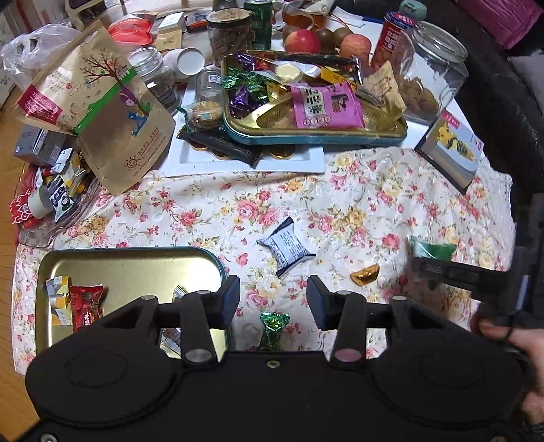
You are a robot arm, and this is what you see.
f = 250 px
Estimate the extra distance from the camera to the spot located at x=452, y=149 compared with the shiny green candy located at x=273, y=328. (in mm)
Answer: ~82 mm.
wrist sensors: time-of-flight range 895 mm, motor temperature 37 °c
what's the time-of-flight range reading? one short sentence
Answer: the time-of-flight range reads 895 mm.
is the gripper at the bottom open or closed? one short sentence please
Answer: the gripper is open.
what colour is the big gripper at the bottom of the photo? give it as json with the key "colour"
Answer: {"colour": "black"}
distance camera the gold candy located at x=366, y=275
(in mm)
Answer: ~296 mm.
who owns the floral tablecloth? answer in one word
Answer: unknown
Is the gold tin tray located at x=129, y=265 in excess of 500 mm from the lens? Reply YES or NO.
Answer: NO.
